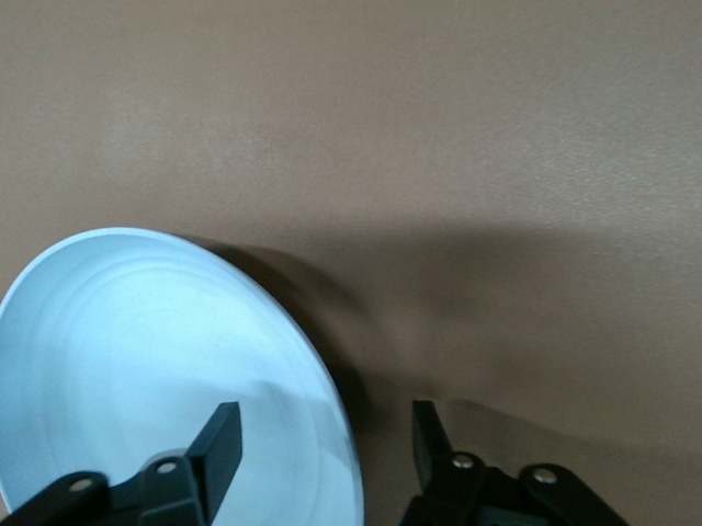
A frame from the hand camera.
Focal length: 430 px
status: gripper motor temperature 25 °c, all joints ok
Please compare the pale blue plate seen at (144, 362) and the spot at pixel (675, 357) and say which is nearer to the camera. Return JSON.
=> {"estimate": "spot at pixel (675, 357)"}
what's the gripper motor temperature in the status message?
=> the gripper motor is at 25 °c.
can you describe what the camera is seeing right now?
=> a round, pale blue dish sits on a plain brownish surface at the lower left, partly cut off by the frame. two black gripper fingers reach in from the bottom edge, with one of them over the dish. soft shadows spread across the surface to the right.
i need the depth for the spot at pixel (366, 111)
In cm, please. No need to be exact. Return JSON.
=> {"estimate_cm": 16}
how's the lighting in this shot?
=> pretty dim, with soft shadows
